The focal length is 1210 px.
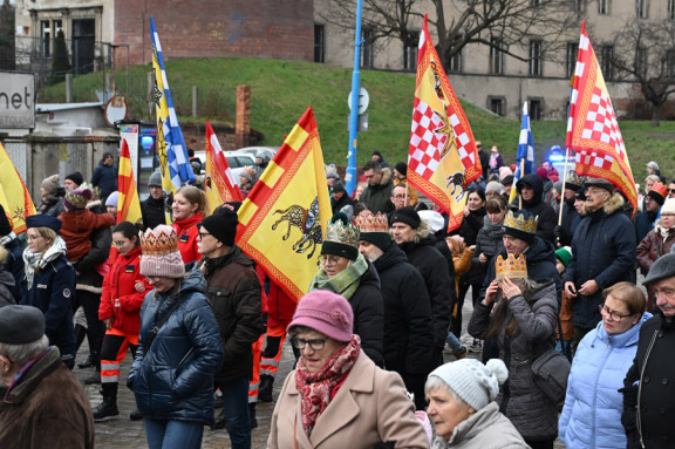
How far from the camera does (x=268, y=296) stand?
10729 mm

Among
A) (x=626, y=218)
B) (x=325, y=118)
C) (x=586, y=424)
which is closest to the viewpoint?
(x=586, y=424)

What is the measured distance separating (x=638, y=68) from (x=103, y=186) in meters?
42.4

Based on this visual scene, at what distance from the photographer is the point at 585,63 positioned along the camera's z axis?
41.8 feet

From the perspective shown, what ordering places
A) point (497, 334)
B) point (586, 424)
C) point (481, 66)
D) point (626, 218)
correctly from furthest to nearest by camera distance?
point (481, 66)
point (626, 218)
point (497, 334)
point (586, 424)

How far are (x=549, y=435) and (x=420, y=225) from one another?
8.53 feet

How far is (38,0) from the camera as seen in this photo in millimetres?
56306

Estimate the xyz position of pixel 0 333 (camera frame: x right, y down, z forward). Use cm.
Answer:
(-131, 42, 479)

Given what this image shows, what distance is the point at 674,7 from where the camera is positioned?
65767mm

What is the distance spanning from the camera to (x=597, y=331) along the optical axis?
6524 mm

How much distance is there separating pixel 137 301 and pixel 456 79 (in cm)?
4697

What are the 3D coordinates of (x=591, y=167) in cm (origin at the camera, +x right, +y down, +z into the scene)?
(256, -58, 1214)

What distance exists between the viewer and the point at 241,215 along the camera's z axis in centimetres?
886

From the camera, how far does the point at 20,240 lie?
13028 mm

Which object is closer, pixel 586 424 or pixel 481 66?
pixel 586 424

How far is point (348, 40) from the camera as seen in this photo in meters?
54.6

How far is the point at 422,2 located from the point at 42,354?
52894 mm

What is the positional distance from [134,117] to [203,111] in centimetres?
358

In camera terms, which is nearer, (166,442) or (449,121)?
(166,442)

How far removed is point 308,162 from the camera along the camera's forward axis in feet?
30.7

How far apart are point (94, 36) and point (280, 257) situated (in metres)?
47.0

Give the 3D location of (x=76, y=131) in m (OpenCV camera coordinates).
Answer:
(-6.37, -2.27, 30.10)
